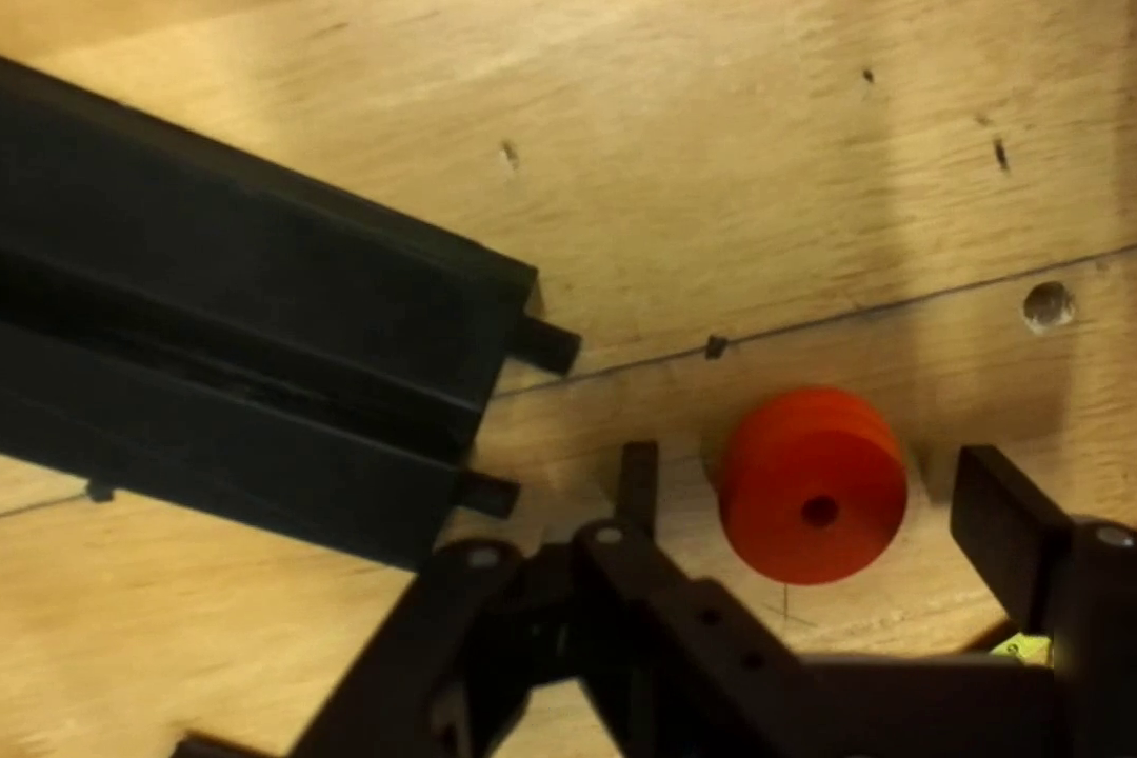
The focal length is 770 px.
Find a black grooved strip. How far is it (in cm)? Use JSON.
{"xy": [234, 305], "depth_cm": 13.4}
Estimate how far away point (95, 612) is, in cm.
16.6
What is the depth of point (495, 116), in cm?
13.3
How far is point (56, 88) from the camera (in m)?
0.121
